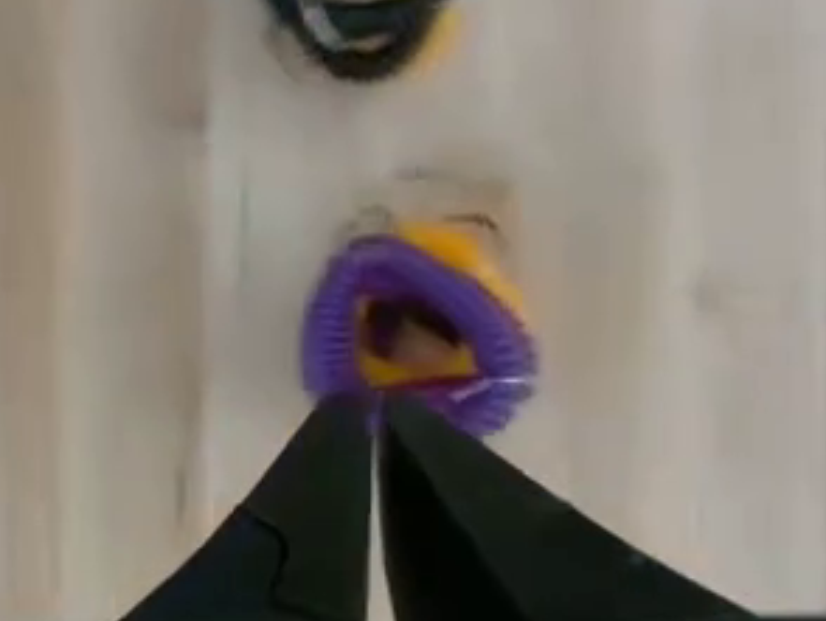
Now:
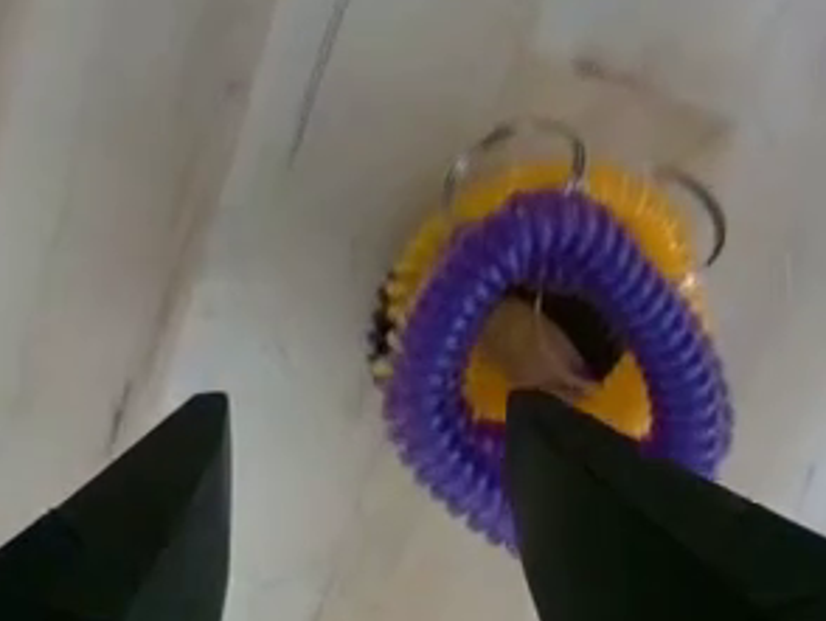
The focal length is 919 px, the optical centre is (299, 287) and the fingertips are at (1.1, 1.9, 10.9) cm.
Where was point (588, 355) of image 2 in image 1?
[447, 337]
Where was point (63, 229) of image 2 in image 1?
[115, 376]
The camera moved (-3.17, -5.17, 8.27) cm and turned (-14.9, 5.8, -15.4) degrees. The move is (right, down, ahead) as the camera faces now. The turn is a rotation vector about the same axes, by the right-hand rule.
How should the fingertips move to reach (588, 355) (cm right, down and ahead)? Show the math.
In image 1: (447, 337)
Lens distortion: small
Without the rotation = (447, 337) rotated by (14.9, -5.8, 15.4) degrees = (368, 124)
Disparity in y = 124 - 355 = -231 px
Pixels from centre = 124 - 287 = -163 px
Depth = (focal length * move down - pixels from centre * move ahead) / disparity = (919 * (-5.17) - (-163) * 8.27) / (-231) = (-4751.23 - (-1348.01)) / (-231) = -3403.22 / (-231) = 14.7 cm
Right of the camera = (x - centre x) * depth / focal length = (588 - 299) * 14.7 / 919 = 4.6 cm
Down from the camera = (y - centre y) * depth / focal length = (355 - 287) * 14.7 / 919 = 1.1 cm
From the fingertips = (right, down, depth) - fingertips = (4.6, 1.1, 14.7) - (1.1, 1.9, 10.9) = (3.5, -0.8, 3.8) cm
Would closing now pinch that exact spot? no
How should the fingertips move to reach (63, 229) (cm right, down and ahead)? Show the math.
In image 1: (115, 376)
Lens distortion: small
Without the rotation = (115, 376) rotated by (14.9, -5.8, 15.4) degrees = (28, 70)
Disparity in y = 70 - 229 = -159 px
Pixels from centre = 70 - 287 = -217 px
Depth = (focal length * move down - pixels from centre * move ahead) / disparity = (919 * (-5.17) - (-217) * 8.27) / (-159) = (-4751.23 - (-1794.59)) / (-159) = -2956.64 / (-159) = 18.6 cm
Right of the camera = (x - centre x) * depth / focal length = (63 - 299) * 18.6 / 919 = -4.8 cm
Down from the camera = (y - centre y) * depth / focal length = (229 - 287) * 18.6 / 919 = -1.2 cm
From the fingertips = (right, down, depth) - fingertips = (-4.8, -1.2, 18.6) - (1.1, 1.9, 10.9) = (-5.9, -3.1, 7.7) cm
Would closing now pinch that exact spot? no
